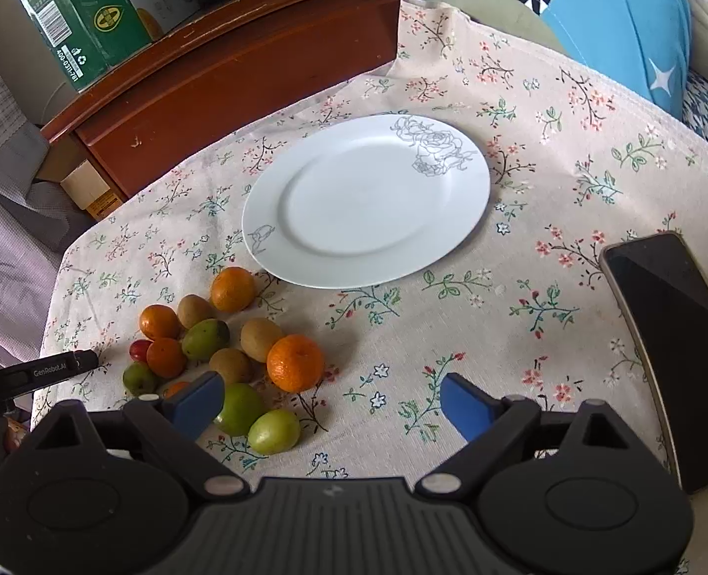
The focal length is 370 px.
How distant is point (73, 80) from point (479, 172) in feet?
1.43

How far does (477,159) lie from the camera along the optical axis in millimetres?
273

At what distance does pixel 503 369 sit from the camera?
0.19 m

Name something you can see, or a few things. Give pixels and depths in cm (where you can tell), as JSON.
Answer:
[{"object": "pale floral cloth", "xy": [560, 304], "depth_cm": 20.0}, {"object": "black slab-like phone", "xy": [670, 344]}, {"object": "grey rose drawing", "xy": [436, 148], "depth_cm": 29.9}]

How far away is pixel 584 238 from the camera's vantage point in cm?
22.0

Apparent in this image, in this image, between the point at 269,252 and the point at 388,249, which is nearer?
the point at 388,249

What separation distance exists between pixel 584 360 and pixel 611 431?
0.414ft

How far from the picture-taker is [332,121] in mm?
385

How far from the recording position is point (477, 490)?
58mm

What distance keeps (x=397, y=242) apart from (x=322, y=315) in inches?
2.85

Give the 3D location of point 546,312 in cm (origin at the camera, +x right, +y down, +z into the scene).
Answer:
(11.6, 1.5, 20.0)

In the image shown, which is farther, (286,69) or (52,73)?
(52,73)

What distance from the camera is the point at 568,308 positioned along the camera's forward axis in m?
0.20

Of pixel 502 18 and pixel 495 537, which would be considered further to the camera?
pixel 502 18

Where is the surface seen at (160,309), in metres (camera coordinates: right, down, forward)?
(-0.148, 0.017, 0.257)

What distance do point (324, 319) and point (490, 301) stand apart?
107mm

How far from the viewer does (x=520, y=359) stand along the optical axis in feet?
0.62

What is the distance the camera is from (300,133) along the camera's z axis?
0.37 metres
